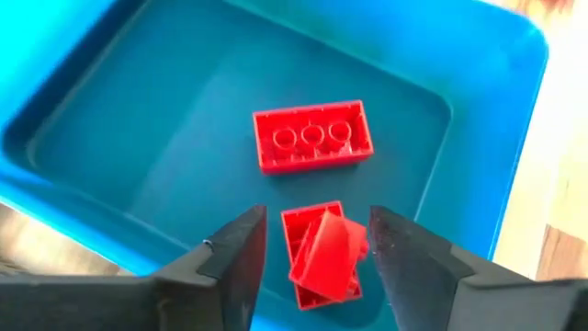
gripper right or left of the blue bin @ (119, 146)?
Answer: Right.
Would the red block @ (327, 250) come within reach after the fingertips travel 13 millimeters straight toward it?
Answer: No.
Can you tell whether the blue bin @ (119, 146) is farther from the camera or closer to it than the red block @ (327, 250)?
Answer: Farther.
